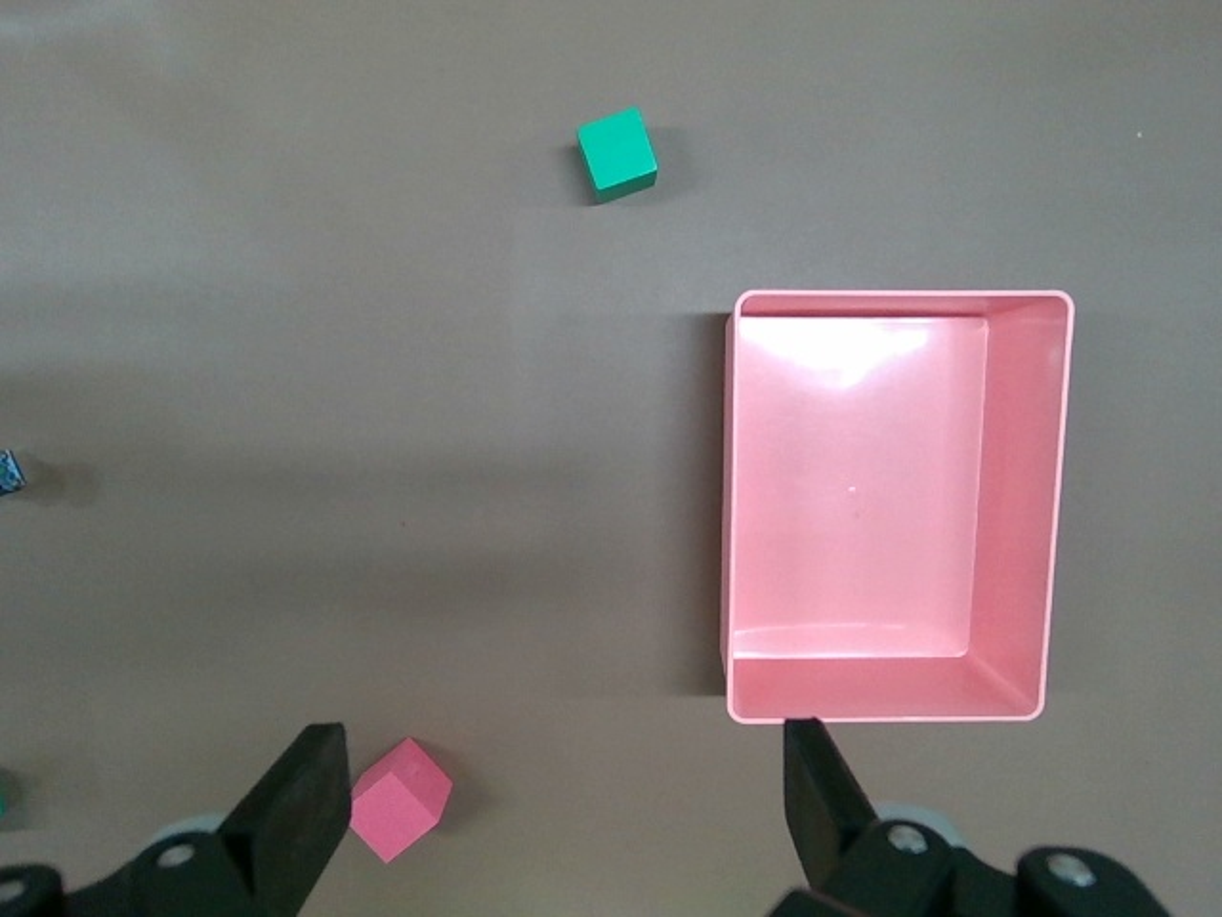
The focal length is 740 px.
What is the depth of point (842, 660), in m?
0.645
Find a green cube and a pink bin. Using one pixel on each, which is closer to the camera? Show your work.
Green cube: at (617, 151), depth ~ 55.0 cm
Pink bin: at (898, 419), depth ~ 62.2 cm
Compare the depths: 55.0 < 62.2
Closer to the camera: green cube
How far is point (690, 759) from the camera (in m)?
0.662
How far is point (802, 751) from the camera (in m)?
0.132
